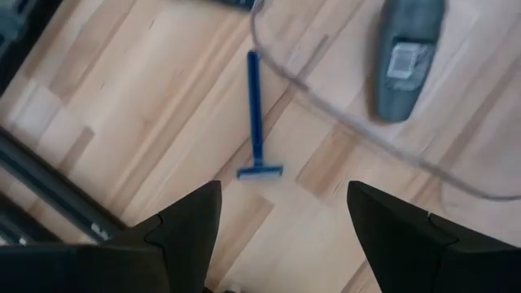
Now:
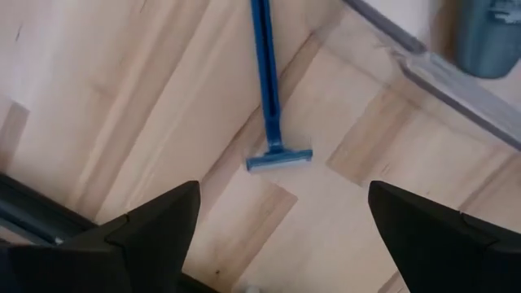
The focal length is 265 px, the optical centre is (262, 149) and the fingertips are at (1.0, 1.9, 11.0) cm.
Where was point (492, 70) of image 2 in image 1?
[399, 116]
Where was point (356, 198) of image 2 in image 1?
[317, 209]
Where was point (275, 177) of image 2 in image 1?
[257, 186]
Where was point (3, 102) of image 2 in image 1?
[80, 127]
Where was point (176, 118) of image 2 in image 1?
[192, 142]
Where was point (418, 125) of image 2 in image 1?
[359, 154]
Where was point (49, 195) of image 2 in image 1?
[91, 195]
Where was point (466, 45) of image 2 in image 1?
[379, 102]
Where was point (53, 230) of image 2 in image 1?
[91, 218]
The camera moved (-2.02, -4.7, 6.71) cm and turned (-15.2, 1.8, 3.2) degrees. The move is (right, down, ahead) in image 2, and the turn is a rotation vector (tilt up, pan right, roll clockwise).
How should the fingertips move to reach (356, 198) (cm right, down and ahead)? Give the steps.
Match in image 1: (317, 209)
Lens distortion: small
With the camera's turn undone = (317, 209) rotated by (15.2, -1.8, -3.2) degrees = (308, 135)
Disparity in y = 135 - 198 = -63 px
Pixels from centre = 135 - 149 = -14 px
Depth = (focal length * move down - pixels from centre * move ahead) / disparity = (265 * (-4.7) - (-14) * 6.71) / (-63) = (-1245.5 - (-93.94)) / (-63) = -1151.56 / (-63) = 18.3 cm
Right of the camera = (x - centre x) * depth / focal length = (356 - 262) * 18.3 / 265 = 6.5 cm
Down from the camera = (y - centre y) * depth / focal length = (198 - 149) * 18.3 / 265 = 3.4 cm
From the fingertips = (right, down, depth) - fingertips = (6.5, 3.4, 18.3) - (1.0, 1.9, 11.0) = (5.5, 1.5, 7.3) cm
Between the fingers? no
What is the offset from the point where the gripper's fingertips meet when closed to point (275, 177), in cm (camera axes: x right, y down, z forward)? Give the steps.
Match in image 1: (257, 186)
Lens distortion: small
With the camera's turn undone = (257, 186) rotated by (15.2, -1.8, -3.2) degrees = (249, 116)
Disparity in y = 116 - 177 = -61 px
Pixels from centre = 116 - 149 = -33 px
Depth = (focal length * move down - pixels from centre * move ahead) / disparity = (265 * (-4.7) - (-33) * 6.71) / (-61) = (-1245.5 - (-221.43)) / (-61) = -1024.07 / (-61) = 16.8 cm
Right of the camera = (x - centre x) * depth / focal length = (275 - 262) * 16.8 / 265 = 0.8 cm
Down from the camera = (y - centre y) * depth / focal length = (177 - 149) * 16.8 / 265 = 1.8 cm
From the fingertips = (right, down, depth) - fingertips = (0.8, 1.8, 16.8) - (1.0, 1.9, 11.0) = (-0.2, -0.1, 5.8) cm
Between the fingers? no
